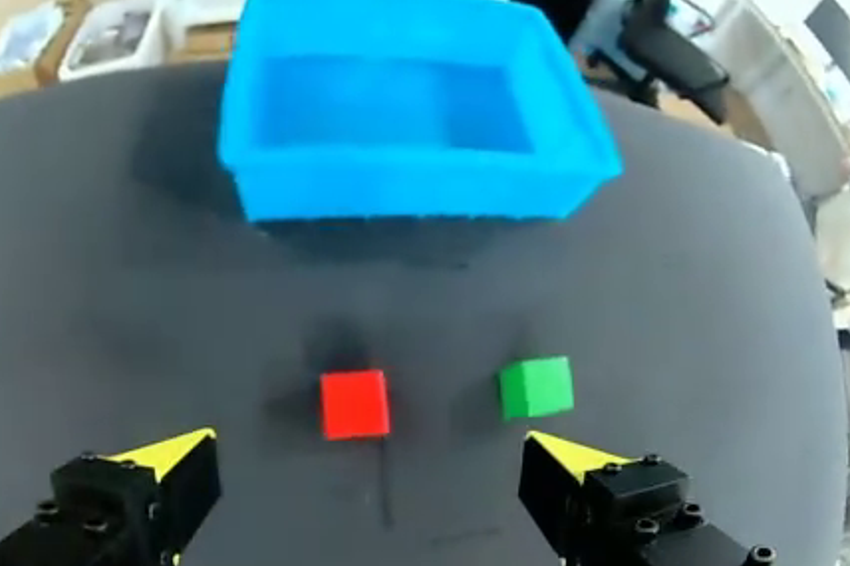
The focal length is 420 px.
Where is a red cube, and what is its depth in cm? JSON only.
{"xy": [354, 398], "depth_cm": 19.4}
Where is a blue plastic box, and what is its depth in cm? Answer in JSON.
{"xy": [380, 100], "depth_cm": 29.4}
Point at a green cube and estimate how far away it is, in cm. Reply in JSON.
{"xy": [535, 388], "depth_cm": 20.7}
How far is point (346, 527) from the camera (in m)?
0.20
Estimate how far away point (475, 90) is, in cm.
31.2
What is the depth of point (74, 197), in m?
0.23
